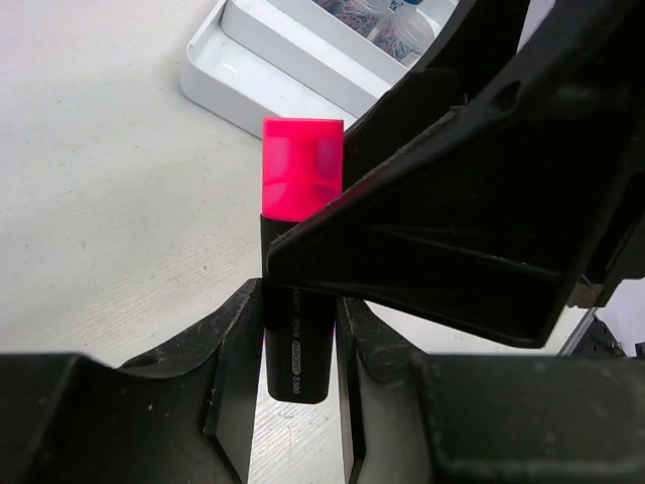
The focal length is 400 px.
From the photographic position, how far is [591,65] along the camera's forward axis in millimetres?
69

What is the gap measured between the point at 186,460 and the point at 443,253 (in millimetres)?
72

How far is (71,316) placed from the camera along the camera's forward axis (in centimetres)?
26.8

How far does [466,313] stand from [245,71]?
36.9cm

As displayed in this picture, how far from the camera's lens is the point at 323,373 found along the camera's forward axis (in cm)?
14.8

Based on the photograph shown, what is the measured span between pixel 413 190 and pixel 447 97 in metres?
0.060

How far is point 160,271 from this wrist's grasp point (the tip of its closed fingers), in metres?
0.191

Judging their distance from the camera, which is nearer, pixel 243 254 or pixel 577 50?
pixel 577 50

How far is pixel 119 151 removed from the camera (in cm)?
31.8

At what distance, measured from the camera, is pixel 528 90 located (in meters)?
0.073

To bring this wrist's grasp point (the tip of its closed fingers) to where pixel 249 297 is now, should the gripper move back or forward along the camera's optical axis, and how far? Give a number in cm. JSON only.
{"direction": "back", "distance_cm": 2.9}

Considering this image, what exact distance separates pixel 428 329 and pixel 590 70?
35.6cm

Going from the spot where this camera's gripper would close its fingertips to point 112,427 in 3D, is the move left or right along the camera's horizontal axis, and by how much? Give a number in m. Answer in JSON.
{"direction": "left", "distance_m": 0.018}

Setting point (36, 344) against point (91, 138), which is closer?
point (36, 344)

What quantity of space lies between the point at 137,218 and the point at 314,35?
303mm

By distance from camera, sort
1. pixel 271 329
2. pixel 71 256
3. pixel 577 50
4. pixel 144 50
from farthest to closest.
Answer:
pixel 144 50
pixel 71 256
pixel 271 329
pixel 577 50

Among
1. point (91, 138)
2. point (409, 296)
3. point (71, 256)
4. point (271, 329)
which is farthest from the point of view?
point (91, 138)

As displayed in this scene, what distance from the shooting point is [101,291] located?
28.1cm

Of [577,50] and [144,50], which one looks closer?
[577,50]

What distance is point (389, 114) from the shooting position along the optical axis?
13.9 cm

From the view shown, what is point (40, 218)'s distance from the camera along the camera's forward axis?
0.278m

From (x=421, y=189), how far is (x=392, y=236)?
0.015 m

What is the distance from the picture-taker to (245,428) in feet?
0.349

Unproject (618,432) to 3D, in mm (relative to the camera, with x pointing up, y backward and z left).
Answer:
(-14, -30, -23)

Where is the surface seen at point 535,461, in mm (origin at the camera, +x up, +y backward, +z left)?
(-16, -29, -16)

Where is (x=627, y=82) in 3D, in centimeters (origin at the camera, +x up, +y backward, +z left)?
(2.9, -7.0, -5.6)

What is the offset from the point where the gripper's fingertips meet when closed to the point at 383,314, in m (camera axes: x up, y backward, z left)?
(-0.049, -0.232, -0.071)
